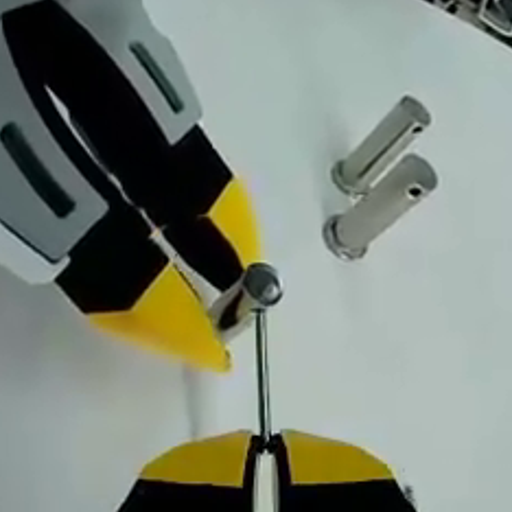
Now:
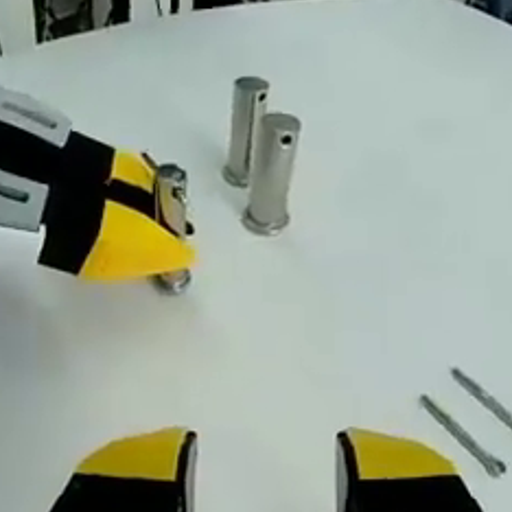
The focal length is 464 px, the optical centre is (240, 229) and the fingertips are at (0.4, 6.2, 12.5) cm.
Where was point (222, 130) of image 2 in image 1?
[356, 124]
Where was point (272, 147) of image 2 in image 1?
[398, 189]
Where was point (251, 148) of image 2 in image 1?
[377, 170]
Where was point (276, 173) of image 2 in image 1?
[385, 211]
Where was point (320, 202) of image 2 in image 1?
[402, 256]
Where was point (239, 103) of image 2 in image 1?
[391, 120]
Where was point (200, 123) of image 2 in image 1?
[342, 111]
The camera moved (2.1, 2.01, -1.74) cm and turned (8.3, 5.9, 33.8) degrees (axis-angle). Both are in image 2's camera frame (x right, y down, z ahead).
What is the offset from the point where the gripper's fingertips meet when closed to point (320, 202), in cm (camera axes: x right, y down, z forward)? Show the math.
Same point in image 1: (402, 256)
Lens distortion: too large to triangulate
Estimated depth ≈ 27.7 cm
Right of the camera = (x − centre x) × depth ÷ focal length = (320 − 240) × 27.7 ÷ 464 = 4.8 cm
Down from the camera = (y − centre y) × depth ÷ focal length = (202 − 229) × 27.7 ÷ 464 = -1.6 cm
From the fingertips = (right, down, depth) − fingertips = (4.8, -1.6, 27.7) − (0.4, 6.2, 12.5) = (4.4, -7.8, 15.2) cm
If I closed now, would that point be between the fingertips? no
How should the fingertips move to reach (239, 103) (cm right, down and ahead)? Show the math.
Same point in image 1: (391, 120)
Lens distortion: too large to triangulate
Estimated depth ≈ 25.3 cm
Right of the camera = (x − centre x) × depth ÷ focal length = (239 − 240) × 25.3 ÷ 464 = -0.1 cm
Down from the camera = (y − centre y) × depth ÷ focal length = (103 − 229) × 25.3 ÷ 464 = -6.9 cm
From the fingertips = (right, down, depth) − fingertips = (-0.1, -6.9, 25.3) − (0.4, 6.2, 12.5) = (-0.5, -13.1, 12.8) cm
If I closed now, would that point be between the fingertips? no
